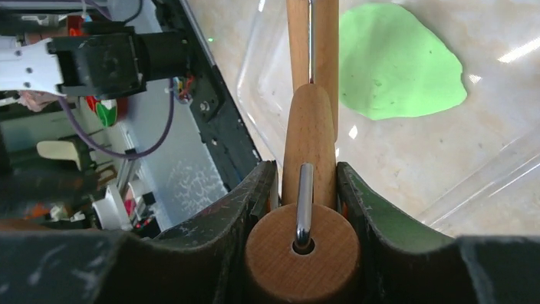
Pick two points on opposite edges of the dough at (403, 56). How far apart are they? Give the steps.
True span: about 7.6 cm
Endpoints: (403, 7), (403, 117)
Span in the image = 117 - 7 = 110 px
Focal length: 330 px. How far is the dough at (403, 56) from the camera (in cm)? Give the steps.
Depth = focal length * true span / span in the image = 330 * 7.6 / 110 = 22.8 cm
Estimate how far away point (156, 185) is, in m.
0.758
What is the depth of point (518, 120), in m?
0.190
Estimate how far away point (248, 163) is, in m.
0.429
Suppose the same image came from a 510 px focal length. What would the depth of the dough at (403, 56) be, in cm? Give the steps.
Depth = focal length * true span / span in the image = 510 * 7.6 / 110 = 35.2 cm
